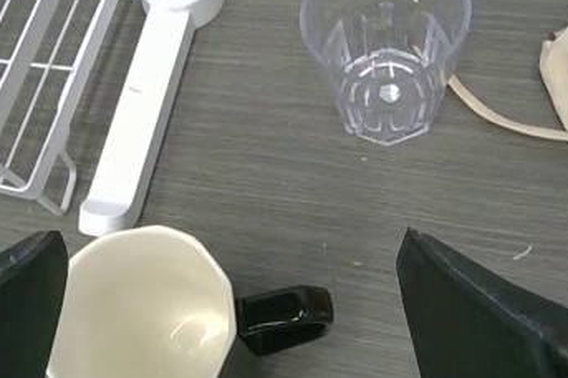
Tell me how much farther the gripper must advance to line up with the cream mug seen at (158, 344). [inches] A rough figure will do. About 3 inches.
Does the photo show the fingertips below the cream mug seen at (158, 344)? No.
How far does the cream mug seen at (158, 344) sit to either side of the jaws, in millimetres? My estimate is 42 millimetres to the left.
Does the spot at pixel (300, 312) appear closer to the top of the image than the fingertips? No.
